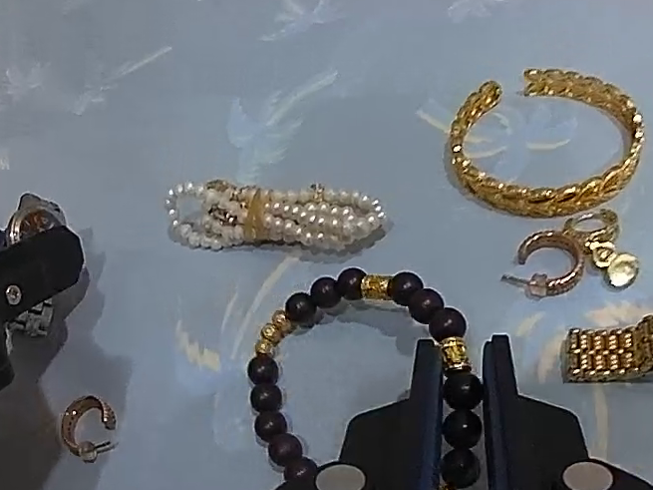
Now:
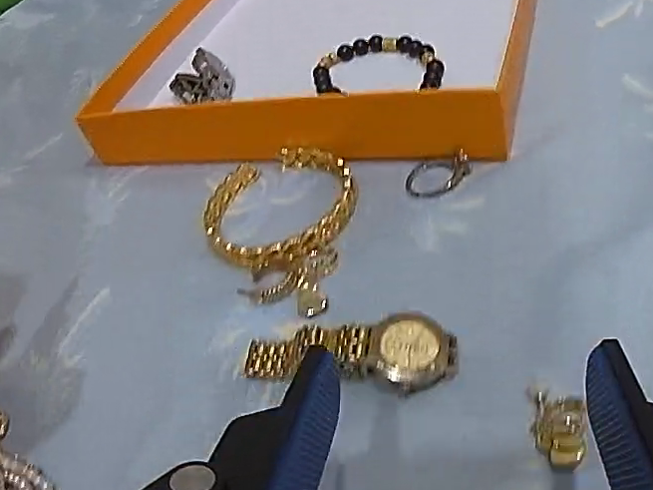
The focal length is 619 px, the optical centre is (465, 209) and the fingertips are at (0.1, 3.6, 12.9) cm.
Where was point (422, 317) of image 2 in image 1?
out of view
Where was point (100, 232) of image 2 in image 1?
[264, 170]
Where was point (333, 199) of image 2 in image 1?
[612, 143]
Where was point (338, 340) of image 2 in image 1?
out of view
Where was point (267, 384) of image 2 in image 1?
[595, 388]
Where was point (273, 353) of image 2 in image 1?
[602, 346]
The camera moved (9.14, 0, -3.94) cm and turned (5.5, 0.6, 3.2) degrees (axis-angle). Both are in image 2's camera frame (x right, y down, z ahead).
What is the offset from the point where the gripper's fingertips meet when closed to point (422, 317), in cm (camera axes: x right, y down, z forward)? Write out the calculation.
Same point in image 1: out of view, so can't triangulate
Estimated depth ≈ 17.4 cm
Right of the camera = (x − centre x) × depth / focal length = (422 − 465) × 17.4 / 619 = -1.2 cm
Down from the camera = (y − centre y) × depth / focal length = (317 − 209) × 17.4 / 619 = 3.0 cm
From the fingertips = (right, down, depth) − fingertips = (-1.2, 3.0, 17.4) − (0.1, 3.6, 12.9) = (-1.3, -0.6, 4.5) cm
Between the fingers? no
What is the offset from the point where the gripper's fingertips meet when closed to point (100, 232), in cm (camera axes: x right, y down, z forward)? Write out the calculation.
Same point in image 1: (264, 170)
Lens distortion: too large to triangulate
Estimated depth ≈ 23.7 cm
Right of the camera ≈ -16.0 cm
Down from the camera ≈ 1.0 cm
From the fingertips = (right, down, depth) − fingertips = (-16.0, 1.0, 23.7) − (0.1, 3.6, 12.9) = (-16.1, -2.6, 10.8) cm
Between the fingers? no
